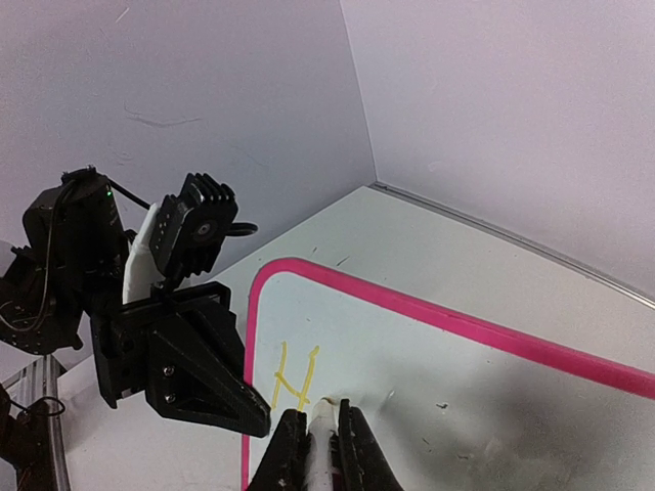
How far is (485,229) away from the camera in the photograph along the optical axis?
53.6 centimetres

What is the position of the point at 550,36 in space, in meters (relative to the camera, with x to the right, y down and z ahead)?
(0.279, -0.254, 0.311)

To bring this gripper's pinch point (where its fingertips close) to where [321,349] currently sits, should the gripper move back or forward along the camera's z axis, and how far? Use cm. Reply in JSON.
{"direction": "forward", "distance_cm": 4.0}

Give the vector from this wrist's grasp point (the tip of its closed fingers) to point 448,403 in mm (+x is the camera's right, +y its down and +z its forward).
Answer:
(39, 0, 7)

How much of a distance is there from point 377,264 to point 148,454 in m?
0.409

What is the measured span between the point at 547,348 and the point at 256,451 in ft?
0.512

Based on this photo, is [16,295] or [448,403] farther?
[16,295]

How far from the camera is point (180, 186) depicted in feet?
1.736

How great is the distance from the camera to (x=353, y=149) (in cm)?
70.6

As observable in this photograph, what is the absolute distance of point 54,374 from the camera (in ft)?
1.510

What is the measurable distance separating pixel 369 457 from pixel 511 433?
53 mm

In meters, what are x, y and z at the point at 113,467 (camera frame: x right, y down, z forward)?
(-0.255, 0.274, 0.324)

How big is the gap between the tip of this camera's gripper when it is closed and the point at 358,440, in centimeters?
2.2

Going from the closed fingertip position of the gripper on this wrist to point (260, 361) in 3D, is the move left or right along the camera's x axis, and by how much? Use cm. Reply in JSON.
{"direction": "left", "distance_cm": 3.0}

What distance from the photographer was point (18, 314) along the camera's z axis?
192 mm

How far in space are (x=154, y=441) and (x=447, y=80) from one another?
0.648 meters

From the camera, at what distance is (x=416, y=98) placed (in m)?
0.555

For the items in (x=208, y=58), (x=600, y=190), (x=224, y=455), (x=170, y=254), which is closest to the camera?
(x=170, y=254)

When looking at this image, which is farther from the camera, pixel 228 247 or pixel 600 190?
pixel 228 247

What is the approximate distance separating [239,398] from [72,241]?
0.508 ft

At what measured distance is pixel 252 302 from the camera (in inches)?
6.14

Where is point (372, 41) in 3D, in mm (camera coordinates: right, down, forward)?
(94, -367, 556)

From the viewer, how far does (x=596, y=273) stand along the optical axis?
1.301 ft

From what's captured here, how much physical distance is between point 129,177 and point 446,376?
517 mm

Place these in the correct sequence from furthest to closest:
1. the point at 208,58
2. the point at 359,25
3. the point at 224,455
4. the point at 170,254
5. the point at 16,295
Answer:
the point at 359,25 > the point at 208,58 > the point at 224,455 > the point at 16,295 > the point at 170,254

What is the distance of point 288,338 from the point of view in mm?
145

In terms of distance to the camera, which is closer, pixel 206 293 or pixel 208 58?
pixel 206 293
